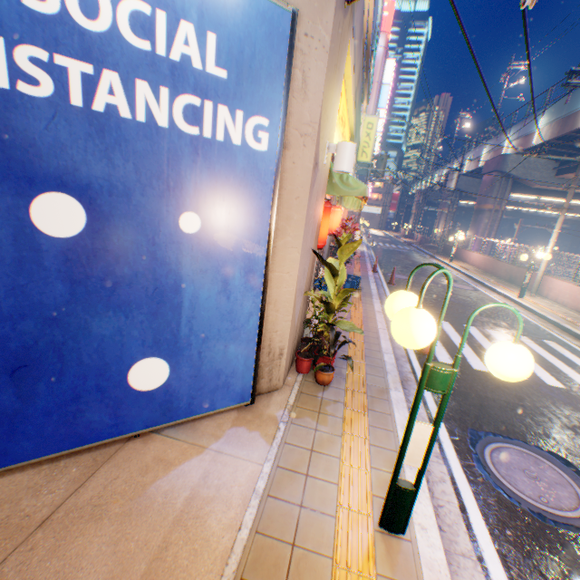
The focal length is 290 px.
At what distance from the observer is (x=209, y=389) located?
11.5ft

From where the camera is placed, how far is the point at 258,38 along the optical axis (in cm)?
264

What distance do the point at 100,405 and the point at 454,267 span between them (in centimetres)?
2291

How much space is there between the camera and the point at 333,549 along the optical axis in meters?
2.42

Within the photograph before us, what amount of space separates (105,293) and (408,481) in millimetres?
3144

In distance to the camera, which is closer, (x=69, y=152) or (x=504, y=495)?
(x=69, y=152)

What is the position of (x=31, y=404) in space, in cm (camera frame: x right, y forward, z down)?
(-228, 256, 101)

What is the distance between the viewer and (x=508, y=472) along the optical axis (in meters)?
3.72

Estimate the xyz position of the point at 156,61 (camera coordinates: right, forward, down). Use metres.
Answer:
(-1.06, 2.30, -1.82)

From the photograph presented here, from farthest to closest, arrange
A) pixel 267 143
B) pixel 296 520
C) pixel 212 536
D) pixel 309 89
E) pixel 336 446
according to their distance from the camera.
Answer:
pixel 336 446
pixel 309 89
pixel 267 143
pixel 296 520
pixel 212 536

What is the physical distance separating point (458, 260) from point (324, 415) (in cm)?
2635

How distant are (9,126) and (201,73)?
146 cm

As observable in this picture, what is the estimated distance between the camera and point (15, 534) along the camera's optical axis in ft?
7.35

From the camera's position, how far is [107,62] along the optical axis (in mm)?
2154

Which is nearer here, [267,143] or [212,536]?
[212,536]

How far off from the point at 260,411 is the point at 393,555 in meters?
2.02

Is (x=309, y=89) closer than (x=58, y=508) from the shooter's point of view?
No

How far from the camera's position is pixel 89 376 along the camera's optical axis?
2740 millimetres

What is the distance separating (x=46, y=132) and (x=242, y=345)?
2.61m

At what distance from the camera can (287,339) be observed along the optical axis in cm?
421

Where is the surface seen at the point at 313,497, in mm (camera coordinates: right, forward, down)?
(226, 2838, 2026)

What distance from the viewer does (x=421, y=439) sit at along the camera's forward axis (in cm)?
235

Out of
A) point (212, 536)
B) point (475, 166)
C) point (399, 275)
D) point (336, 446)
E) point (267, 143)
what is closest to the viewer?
point (212, 536)
